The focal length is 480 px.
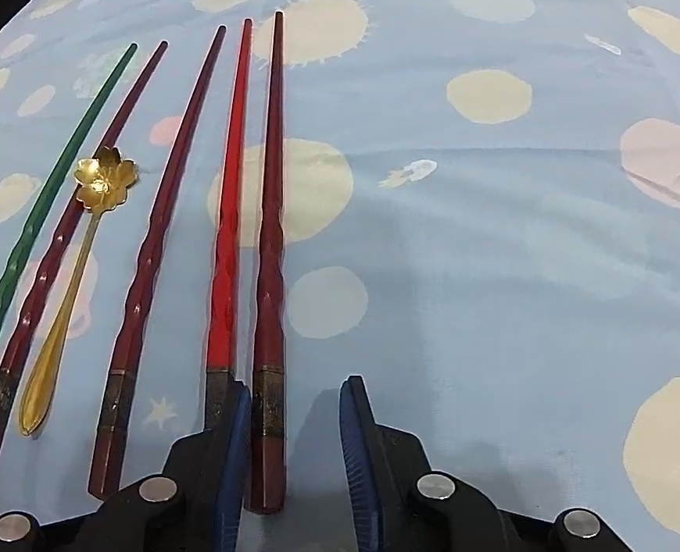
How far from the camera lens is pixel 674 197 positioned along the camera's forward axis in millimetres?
142

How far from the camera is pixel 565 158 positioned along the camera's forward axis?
0.516 ft

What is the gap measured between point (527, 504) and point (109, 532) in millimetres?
95

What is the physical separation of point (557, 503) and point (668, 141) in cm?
14.2

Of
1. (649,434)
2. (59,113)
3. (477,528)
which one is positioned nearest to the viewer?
(477,528)

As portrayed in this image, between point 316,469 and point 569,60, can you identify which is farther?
point 569,60

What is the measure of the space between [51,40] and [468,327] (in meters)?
0.36

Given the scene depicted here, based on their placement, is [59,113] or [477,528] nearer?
[477,528]

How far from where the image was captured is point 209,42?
235 mm

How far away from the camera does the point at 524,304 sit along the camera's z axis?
13.3cm

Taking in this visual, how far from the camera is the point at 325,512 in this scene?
112mm

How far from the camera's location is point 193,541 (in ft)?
0.22

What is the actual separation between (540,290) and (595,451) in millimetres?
50

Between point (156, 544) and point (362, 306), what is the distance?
9.1 centimetres

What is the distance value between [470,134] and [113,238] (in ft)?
0.46

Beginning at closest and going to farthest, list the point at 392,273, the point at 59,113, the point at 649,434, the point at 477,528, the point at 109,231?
the point at 477,528, the point at 649,434, the point at 392,273, the point at 109,231, the point at 59,113

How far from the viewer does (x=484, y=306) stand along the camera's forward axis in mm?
135

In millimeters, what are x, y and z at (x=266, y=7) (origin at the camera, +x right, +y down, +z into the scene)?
(-39, -154, 245)

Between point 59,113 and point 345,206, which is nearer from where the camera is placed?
point 345,206

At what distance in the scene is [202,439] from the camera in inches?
3.63

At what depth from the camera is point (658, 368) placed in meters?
0.12

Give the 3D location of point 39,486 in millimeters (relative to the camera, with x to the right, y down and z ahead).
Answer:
(-94, 68, 121)

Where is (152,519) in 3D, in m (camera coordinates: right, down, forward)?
(-0.029, 0.039, 0.066)
